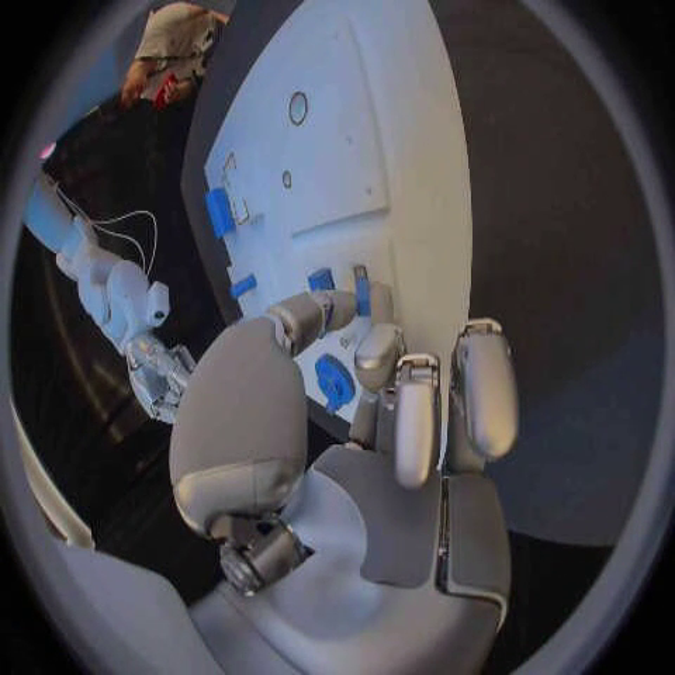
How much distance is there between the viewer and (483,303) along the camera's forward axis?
0.10m

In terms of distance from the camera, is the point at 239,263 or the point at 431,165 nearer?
the point at 431,165

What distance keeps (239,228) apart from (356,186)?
0.698 feet

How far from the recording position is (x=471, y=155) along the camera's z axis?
2.62 inches

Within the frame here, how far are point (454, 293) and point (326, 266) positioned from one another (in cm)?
10.4

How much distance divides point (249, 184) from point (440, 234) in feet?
0.63

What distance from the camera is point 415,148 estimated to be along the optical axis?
0.272ft

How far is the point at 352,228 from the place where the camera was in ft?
0.44

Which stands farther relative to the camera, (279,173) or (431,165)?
(279,173)

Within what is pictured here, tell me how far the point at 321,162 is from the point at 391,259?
0.08 metres

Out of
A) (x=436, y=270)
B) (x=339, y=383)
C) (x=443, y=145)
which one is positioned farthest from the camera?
(x=339, y=383)

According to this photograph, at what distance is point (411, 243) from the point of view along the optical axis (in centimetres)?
11.2

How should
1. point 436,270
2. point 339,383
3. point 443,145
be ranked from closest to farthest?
point 443,145
point 436,270
point 339,383

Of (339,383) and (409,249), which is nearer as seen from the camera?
(409,249)

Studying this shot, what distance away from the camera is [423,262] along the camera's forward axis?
0.368 feet

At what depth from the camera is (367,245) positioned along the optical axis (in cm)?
12.9

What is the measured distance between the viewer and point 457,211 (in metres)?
0.09

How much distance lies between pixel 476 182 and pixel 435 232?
0.04 m

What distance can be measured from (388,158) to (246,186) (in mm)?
156

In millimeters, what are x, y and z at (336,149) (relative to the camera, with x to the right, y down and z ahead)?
(-1, -100, 105)

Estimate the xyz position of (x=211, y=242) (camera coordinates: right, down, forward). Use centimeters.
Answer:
(-30.6, -17.8, 37.4)

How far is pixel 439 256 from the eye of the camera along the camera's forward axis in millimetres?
104

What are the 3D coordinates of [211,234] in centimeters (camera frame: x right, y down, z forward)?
(-29.3, -18.6, 35.4)
